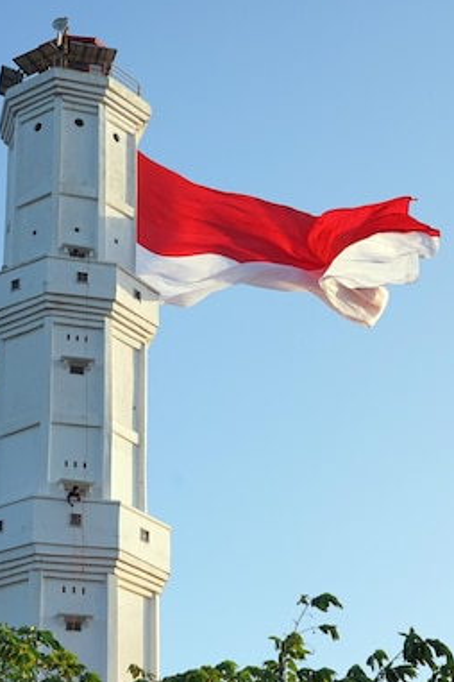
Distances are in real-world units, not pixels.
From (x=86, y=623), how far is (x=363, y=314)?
32.5 feet

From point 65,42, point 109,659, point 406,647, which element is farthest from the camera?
point 65,42

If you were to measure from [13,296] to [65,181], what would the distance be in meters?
3.61

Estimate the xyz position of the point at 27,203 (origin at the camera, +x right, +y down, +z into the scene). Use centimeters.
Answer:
(-535, -369, 4243)

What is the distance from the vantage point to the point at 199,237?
38605mm

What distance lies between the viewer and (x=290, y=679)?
68.9ft

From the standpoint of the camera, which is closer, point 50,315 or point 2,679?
point 2,679

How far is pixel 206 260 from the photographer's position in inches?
1498

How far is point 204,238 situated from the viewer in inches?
1514

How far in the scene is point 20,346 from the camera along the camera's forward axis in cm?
4066

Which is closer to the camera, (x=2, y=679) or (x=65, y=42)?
(x=2, y=679)

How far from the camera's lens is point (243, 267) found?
37.6 m

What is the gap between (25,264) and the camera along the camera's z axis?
40923 mm

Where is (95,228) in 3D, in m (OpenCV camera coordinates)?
(-3.46, -2.96, 41.64)

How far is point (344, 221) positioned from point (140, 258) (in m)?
4.97

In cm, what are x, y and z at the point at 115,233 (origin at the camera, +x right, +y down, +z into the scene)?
(-296, -284, 4192)

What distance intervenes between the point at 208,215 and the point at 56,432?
651 centimetres

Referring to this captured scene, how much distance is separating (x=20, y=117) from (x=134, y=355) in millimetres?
7806

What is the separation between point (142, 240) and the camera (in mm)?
38432

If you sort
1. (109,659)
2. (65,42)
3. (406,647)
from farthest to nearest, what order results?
1. (65,42)
2. (109,659)
3. (406,647)

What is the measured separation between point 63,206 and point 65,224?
1.83ft

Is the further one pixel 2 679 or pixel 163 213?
pixel 163 213

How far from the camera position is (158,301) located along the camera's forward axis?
138 feet
